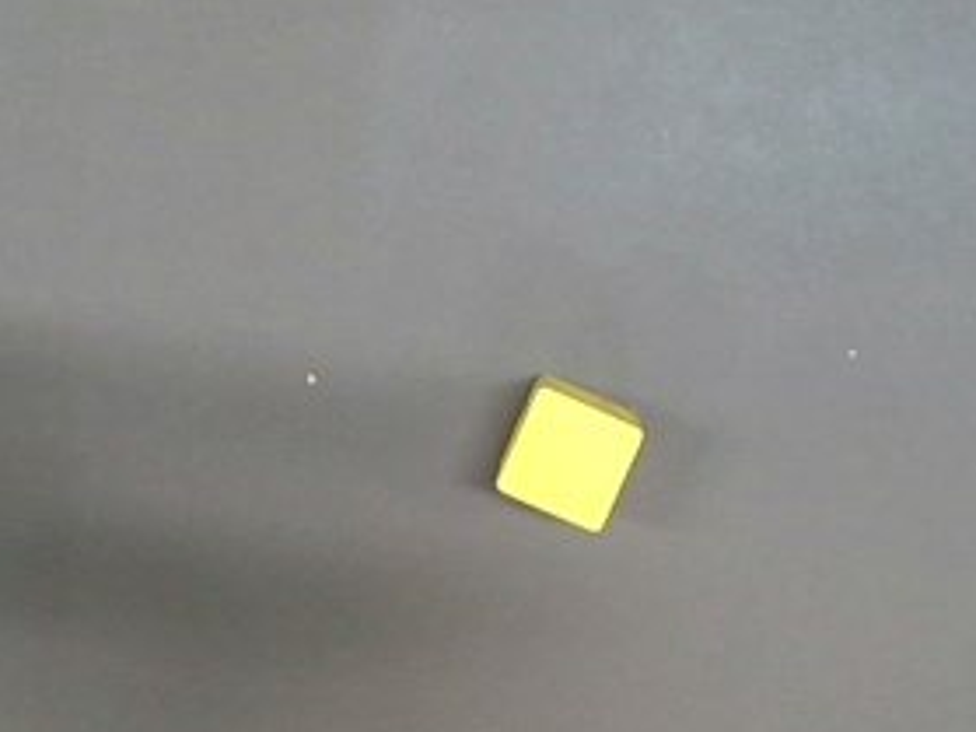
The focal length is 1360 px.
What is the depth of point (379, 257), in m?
0.607
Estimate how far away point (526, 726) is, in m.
0.647
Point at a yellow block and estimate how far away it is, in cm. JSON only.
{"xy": [575, 443], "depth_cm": 56.9}
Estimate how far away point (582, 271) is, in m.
0.607
